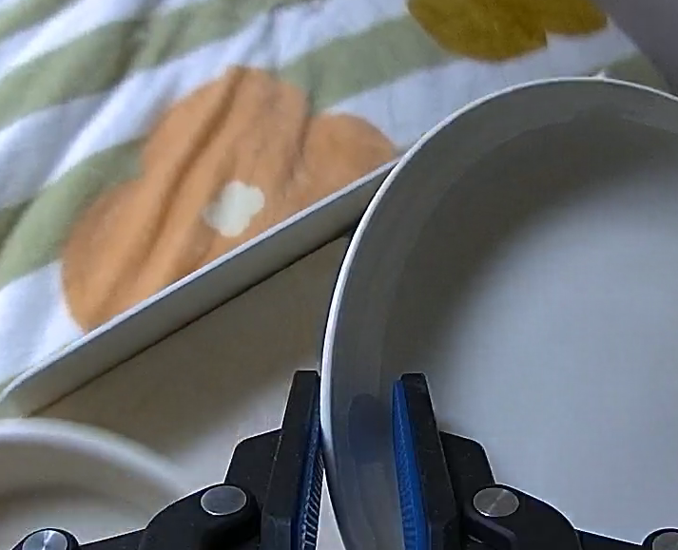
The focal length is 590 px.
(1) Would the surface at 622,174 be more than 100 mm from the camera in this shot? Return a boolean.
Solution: true
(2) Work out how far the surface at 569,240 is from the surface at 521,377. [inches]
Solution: 1.6
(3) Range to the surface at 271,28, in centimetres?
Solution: 53.1
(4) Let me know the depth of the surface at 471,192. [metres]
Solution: 0.145
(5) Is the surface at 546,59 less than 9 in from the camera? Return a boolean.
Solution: false
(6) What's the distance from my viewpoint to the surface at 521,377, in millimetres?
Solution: 144
